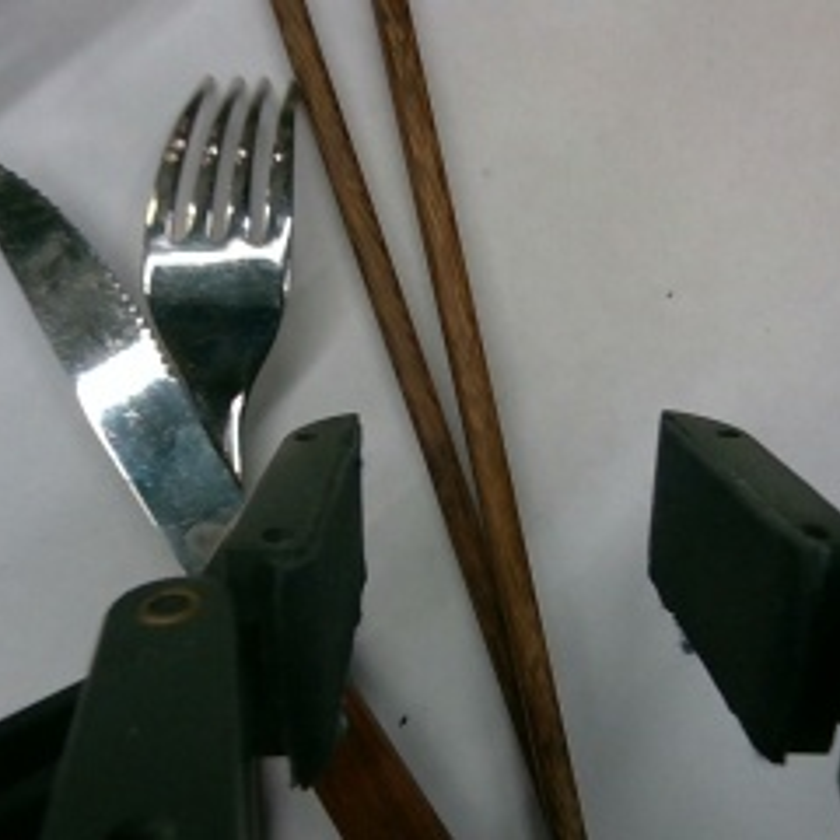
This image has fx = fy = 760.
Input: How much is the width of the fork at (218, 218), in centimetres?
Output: 2.4 cm.
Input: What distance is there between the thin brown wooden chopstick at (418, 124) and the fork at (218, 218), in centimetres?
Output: 4.2 cm.
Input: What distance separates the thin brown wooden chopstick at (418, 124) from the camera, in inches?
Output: 5.7 in.
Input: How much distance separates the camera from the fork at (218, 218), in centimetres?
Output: 12.9 cm.
